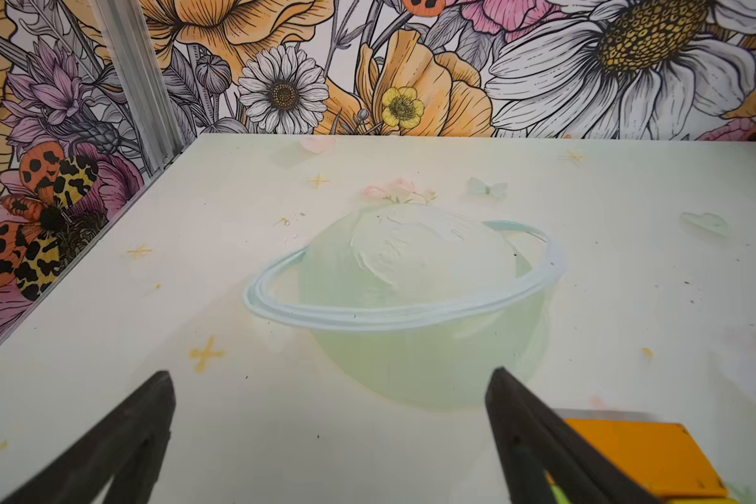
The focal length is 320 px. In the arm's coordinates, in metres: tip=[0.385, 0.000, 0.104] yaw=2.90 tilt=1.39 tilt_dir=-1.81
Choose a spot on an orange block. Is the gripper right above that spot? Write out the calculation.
Orange block: at (639, 457)
Spot straight below the gripper: (340, 497)
Gap right in the picture ≈ 0.147 m
Gap up in the picture ≈ 0.010 m
Picture right, in the arm's axes = (cos(yaw), sin(yaw)) = (cos(2.90), sin(2.90)) = (-0.971, 0.239)
Picture up, in the arm's axes = (-sin(yaw), cos(yaw)) = (-0.239, -0.971)
Move = gap right · picture right + gap up · picture up = 0.147 · (-0.971, 0.239) + 0.010 · (-0.239, -0.971) = (-0.145, 0.025) m
Goal = tip + move = (0.385, 0.000) + (-0.145, 0.025) = (0.240, 0.025) m
Length of the move = √((-0.145)² + 0.025²) = 0.147 m
Lined up (within 0.02 m)? 0.147 ≥ 0.02, so no
